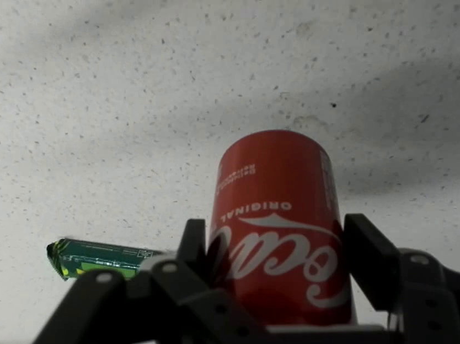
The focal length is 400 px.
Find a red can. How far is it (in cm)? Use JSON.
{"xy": [276, 222], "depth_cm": 14.4}
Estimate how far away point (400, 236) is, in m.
0.329
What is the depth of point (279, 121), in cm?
26.8
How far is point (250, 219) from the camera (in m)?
0.148
